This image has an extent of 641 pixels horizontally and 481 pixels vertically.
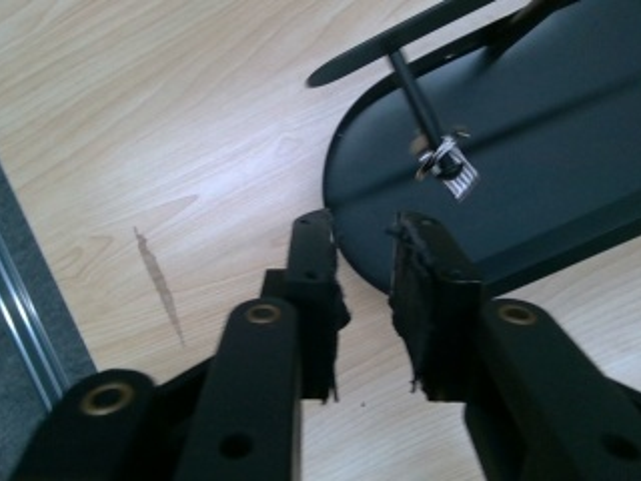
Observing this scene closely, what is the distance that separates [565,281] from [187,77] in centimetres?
29.8

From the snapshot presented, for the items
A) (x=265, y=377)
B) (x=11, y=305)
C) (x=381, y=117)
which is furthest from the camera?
(x=11, y=305)

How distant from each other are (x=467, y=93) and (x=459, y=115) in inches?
0.60

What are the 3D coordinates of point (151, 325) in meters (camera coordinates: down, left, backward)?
(0.063, 0.125, -0.319)

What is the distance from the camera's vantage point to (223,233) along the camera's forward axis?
1.017 ft

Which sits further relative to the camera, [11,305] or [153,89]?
[11,305]

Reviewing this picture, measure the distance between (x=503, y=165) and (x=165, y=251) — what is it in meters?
0.244

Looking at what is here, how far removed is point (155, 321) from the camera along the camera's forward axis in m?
0.319

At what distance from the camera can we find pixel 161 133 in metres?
0.308

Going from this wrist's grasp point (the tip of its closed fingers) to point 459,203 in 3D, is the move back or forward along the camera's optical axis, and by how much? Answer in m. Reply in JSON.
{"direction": "forward", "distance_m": 0.181}

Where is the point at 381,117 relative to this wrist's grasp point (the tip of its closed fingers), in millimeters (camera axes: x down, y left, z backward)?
(-90, -31, -181)

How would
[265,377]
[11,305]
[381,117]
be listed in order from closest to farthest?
[265,377] < [381,117] < [11,305]

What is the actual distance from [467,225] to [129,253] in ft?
0.793

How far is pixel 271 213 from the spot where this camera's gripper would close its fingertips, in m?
0.201

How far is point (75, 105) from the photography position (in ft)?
1.023

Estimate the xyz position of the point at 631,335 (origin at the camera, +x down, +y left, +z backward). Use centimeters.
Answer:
(6.5, -21.2, -29.4)

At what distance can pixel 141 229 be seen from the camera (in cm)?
31.4

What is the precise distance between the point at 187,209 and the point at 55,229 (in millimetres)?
103

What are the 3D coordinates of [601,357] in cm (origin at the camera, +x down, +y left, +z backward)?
(8.1, -19.3, -29.7)

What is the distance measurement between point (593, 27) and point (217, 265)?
298 millimetres

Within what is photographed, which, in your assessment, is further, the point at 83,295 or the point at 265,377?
the point at 83,295

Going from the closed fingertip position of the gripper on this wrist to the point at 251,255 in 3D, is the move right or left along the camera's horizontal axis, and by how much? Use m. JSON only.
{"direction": "left", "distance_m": 0.059}

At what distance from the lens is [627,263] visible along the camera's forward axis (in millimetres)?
291

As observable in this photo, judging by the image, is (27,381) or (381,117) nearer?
(381,117)

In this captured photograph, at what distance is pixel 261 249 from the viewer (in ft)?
1.013

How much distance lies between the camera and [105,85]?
1.014 ft

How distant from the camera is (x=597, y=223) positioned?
0.944 ft
